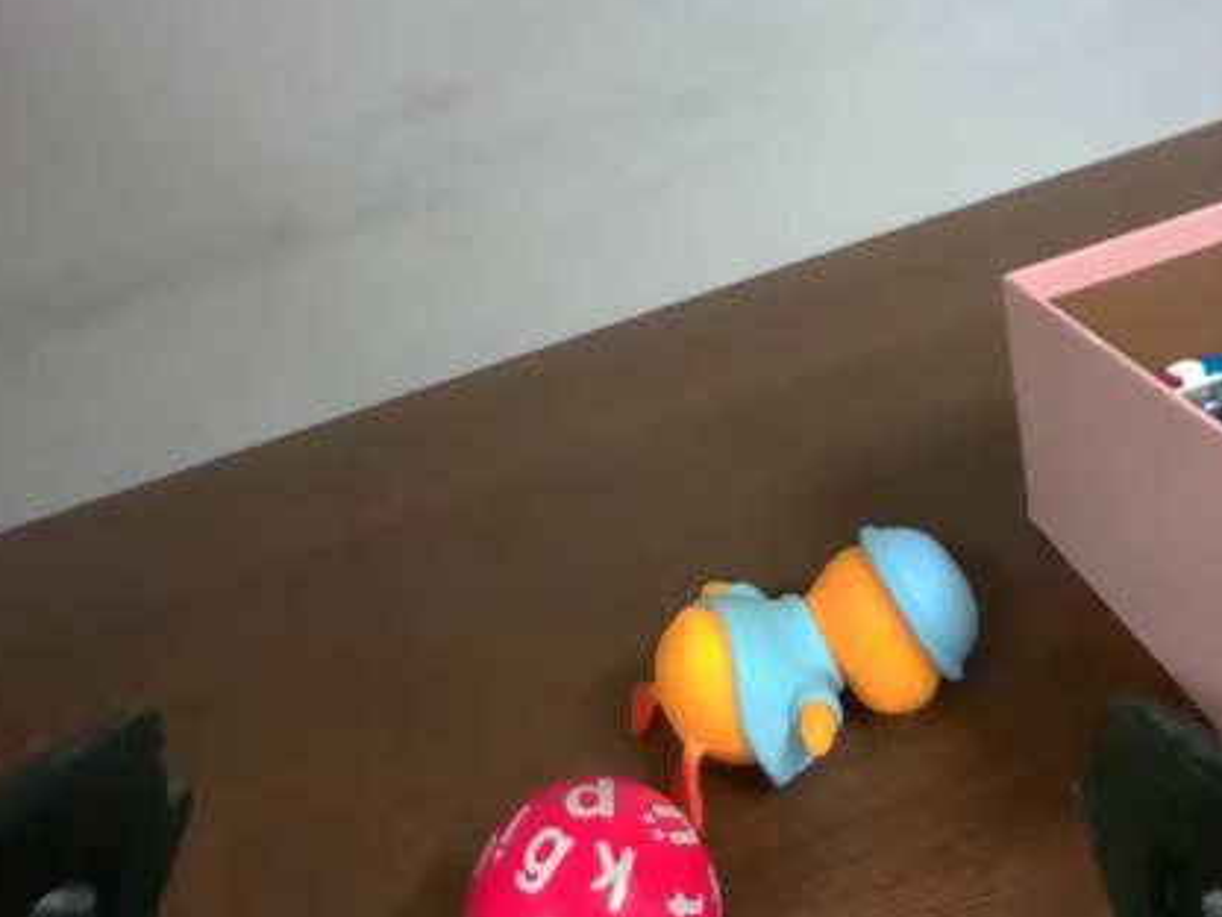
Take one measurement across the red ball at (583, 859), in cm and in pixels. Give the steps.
Actual size ≈ 5.5 cm
Endpoints: (480, 859), (709, 859)
Apparent size = 709 − 480 = 229 px
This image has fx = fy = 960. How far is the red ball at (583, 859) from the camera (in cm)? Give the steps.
Distance from the camera = focal length × actual size / apparent size = 960 × 5.5 / 229 = 23.1 cm
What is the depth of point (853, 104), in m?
0.581
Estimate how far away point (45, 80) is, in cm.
52.9
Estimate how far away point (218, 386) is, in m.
0.617
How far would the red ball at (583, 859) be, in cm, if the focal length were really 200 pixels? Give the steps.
Distance from the camera = focal length × actual size / apparent size = 200 × 5.5 / 229 = 4.8 cm
